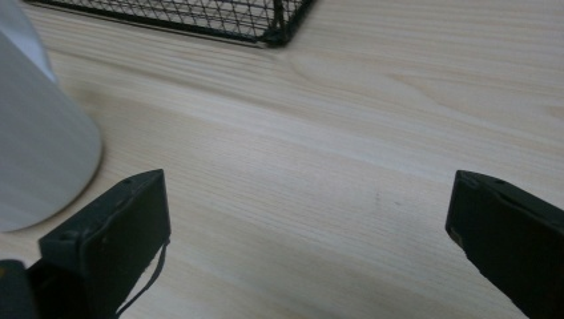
Of point <362, 35> and point <285, 148>, which one is farther from the camera? Tell me briefly. -> Between point <285, 148> and point <362, 35>, the one lying at greater depth is point <362, 35>.
Say whether point <448, 270> sits closer to the lens than point <421, 48> does. (Y/N) -> Y.
Depth of point <298, 226> from the viewer in cm? Tell me briefly. -> The range from the camera to point <298, 226> is 14.4 cm.
Which is nearest the camera out of point <506, 269> and point <389, 305>? Tell me briefly. -> Point <506, 269> and point <389, 305> differ in depth, and the closer of them is point <506, 269>.
How far apart are point <389, 305> and point <285, 148> in real space, point to point in cm? Tell me briefly. -> The distance separating point <389, 305> and point <285, 148> is roughly 9.4 cm.
